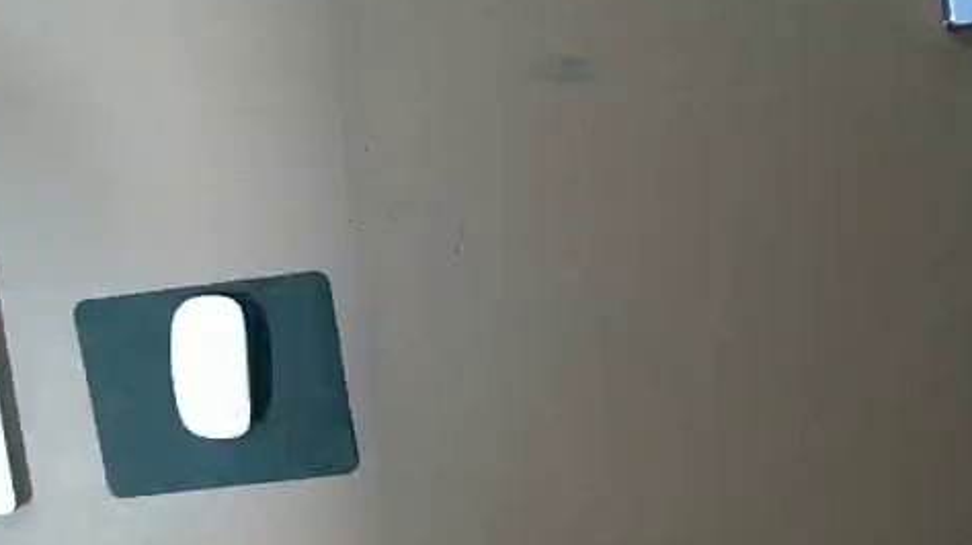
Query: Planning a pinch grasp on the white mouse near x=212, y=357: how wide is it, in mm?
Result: 62 mm
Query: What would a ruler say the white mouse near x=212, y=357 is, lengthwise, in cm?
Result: 11.2 cm
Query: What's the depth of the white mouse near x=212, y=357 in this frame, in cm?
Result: 60.7 cm
